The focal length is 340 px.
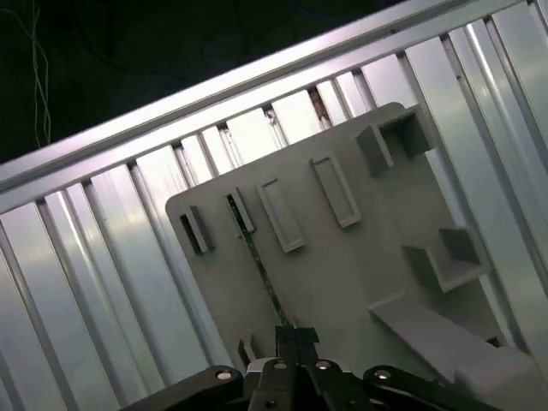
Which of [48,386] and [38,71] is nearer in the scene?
[48,386]

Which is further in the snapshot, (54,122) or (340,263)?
(54,122)

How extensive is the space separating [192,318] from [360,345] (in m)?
0.137

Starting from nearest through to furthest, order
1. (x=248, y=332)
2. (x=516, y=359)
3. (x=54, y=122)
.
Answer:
1. (x=516, y=359)
2. (x=248, y=332)
3. (x=54, y=122)

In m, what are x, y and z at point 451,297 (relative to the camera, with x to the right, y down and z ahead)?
(0.143, 0.070, 0.270)

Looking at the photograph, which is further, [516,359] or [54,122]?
[54,122]

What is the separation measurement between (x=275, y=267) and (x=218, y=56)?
1033mm

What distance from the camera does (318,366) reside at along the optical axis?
117 mm

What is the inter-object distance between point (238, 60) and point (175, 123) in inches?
37.32

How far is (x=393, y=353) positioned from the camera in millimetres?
270

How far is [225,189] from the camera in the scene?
0.245 m

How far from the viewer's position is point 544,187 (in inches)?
10.99

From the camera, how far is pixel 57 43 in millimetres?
1120

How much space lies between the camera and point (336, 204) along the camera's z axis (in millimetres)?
260

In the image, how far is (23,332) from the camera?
0.271 metres

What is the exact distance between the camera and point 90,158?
27.5cm

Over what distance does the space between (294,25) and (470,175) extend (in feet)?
3.394

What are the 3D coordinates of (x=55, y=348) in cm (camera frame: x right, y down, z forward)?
(-17.6, 11.2, 27.1)

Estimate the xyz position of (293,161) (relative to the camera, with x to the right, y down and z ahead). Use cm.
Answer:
(1.6, -3.9, 26.9)

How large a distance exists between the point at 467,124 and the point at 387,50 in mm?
91

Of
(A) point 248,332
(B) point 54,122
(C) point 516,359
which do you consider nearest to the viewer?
(C) point 516,359

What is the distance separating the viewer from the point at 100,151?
28.1cm

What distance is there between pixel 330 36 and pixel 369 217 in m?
0.152
